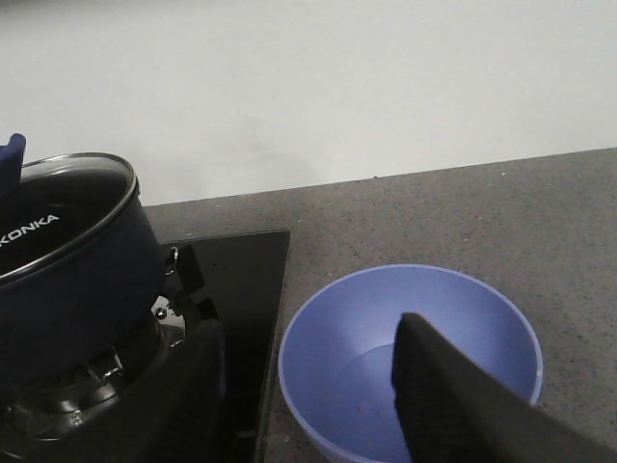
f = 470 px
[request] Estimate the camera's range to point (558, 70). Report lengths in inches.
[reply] About 21.2 inches
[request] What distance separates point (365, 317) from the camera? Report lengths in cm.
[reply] About 37.3 centimeters
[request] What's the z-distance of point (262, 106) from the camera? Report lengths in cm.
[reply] About 56.2 centimeters
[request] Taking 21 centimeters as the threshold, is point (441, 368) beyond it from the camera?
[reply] No
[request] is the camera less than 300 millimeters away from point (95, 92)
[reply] No
